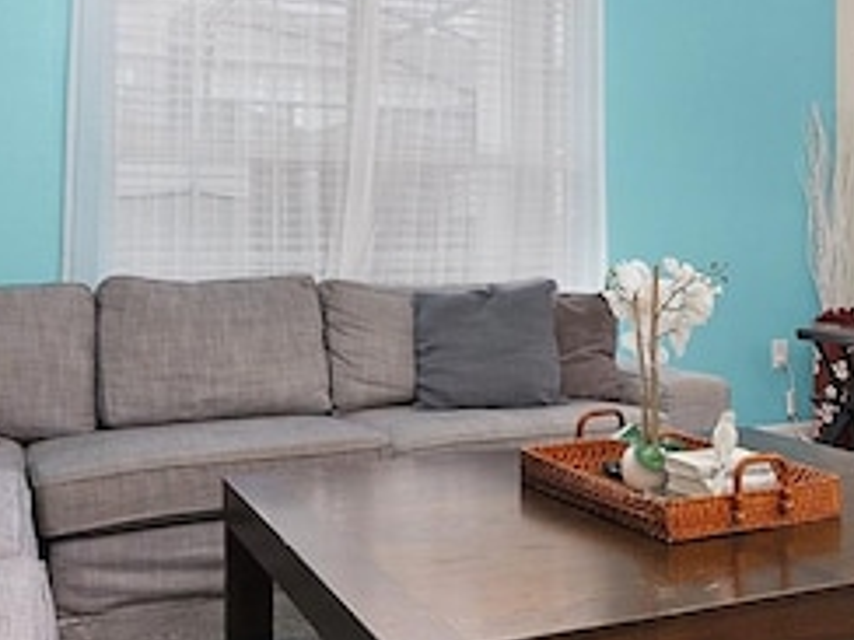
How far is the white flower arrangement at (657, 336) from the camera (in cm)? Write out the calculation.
Edge pixels: (689, 262), (627, 456)
Physical span: about 37.2 cm
Span in the image = sqrt((689 - 627)^2 + (456 - 262)^2) = 204 px
Focal length: about 1060 px
Depth = focal length * physical span / span in the image = 1060 * 37.2 / 204 = 193.3 cm
